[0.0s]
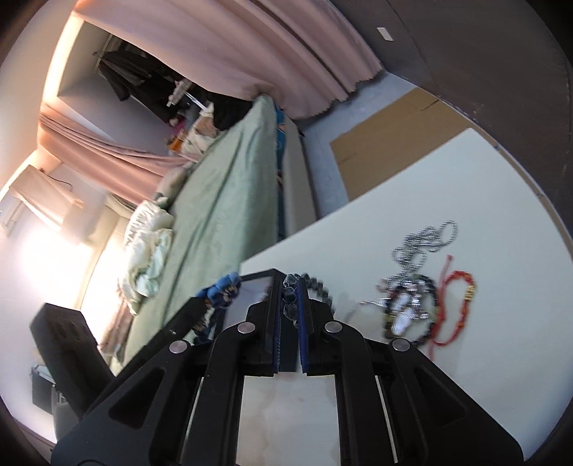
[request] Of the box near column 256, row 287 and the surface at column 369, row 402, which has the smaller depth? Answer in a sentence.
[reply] Comparing the box near column 256, row 287 with the surface at column 369, row 402, the nearer to the camera is the surface at column 369, row 402.
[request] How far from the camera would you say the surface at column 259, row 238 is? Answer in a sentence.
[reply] The camera sees the surface at column 259, row 238 at a depth of 51.7 cm.
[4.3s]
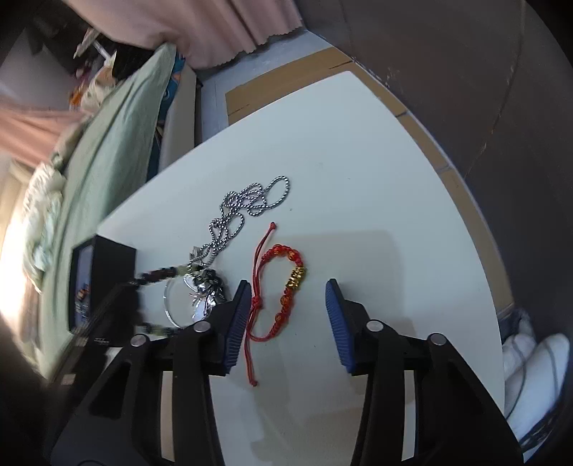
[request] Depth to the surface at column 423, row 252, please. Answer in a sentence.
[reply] The camera is separated from the surface at column 423, row 252 by 11.2 cm.
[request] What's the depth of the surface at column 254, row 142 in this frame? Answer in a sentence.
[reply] The z-distance from the camera to the surface at column 254, row 142 is 19.2 cm.
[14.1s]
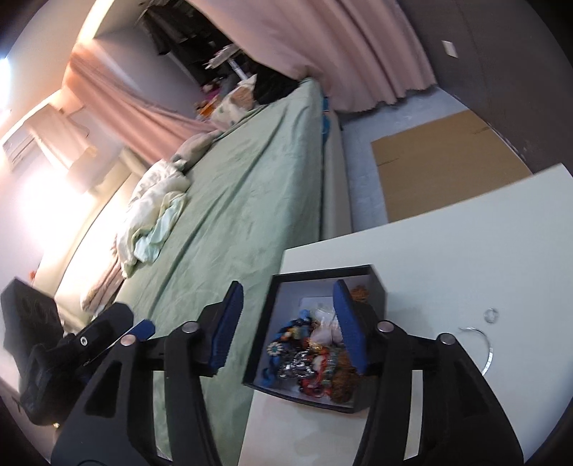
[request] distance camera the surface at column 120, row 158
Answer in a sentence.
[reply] The surface at column 120, row 158 is at a depth of 181.4 cm.
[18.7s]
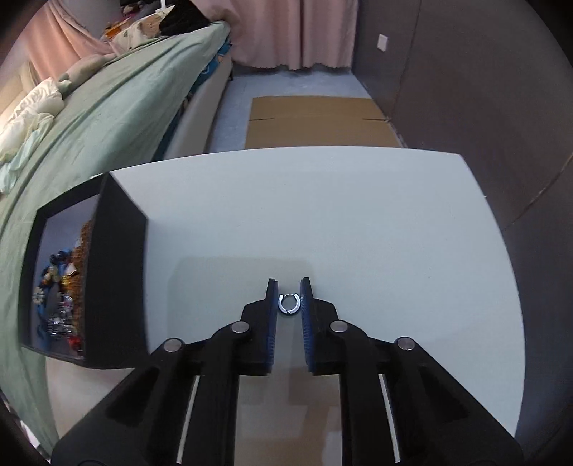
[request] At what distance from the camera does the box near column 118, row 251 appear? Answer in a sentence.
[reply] The z-distance from the camera to the box near column 118, row 251 is 10.1 cm.
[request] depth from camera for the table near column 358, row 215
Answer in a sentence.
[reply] In this image, the depth of the table near column 358, row 215 is roughly 15.0 cm.
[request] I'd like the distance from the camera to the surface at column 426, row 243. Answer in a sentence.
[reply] In this image, the depth of the surface at column 426, row 243 is roughly 13.7 cm.
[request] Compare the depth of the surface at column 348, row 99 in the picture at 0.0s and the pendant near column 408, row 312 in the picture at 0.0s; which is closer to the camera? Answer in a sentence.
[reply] Of the two, the surface at column 348, row 99 in the picture at 0.0s and the pendant near column 408, row 312 in the picture at 0.0s, the one nearest the camera is the pendant near column 408, row 312 in the picture at 0.0s.
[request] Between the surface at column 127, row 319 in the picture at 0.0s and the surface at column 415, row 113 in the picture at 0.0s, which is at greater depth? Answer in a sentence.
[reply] Of the surface at column 127, row 319 in the picture at 0.0s and the surface at column 415, row 113 in the picture at 0.0s, the more remote from the camera is the surface at column 127, row 319 in the picture at 0.0s.
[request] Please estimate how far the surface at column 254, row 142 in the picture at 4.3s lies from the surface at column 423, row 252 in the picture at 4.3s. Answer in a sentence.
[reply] The distance of the surface at column 254, row 142 in the picture at 4.3s from the surface at column 423, row 252 in the picture at 4.3s is about 16.6 cm.
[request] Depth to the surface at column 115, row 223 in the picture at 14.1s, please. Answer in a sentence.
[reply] The distance from the camera to the surface at column 115, row 223 in the picture at 14.1s is 161.7 cm.
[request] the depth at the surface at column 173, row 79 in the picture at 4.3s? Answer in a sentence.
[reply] Relative to the camera, the surface at column 173, row 79 in the picture at 4.3s sits at a depth of 77.1 cm.
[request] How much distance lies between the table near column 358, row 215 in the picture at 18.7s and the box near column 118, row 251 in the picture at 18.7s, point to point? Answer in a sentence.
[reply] Between the table near column 358, row 215 in the picture at 18.7s and the box near column 118, row 251 in the picture at 18.7s, the distance is 16.0 cm.
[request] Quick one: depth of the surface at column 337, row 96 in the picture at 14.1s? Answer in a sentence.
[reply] The depth of the surface at column 337, row 96 in the picture at 14.1s is 127.7 cm.
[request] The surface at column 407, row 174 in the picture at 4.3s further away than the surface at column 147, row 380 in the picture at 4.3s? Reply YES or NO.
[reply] YES
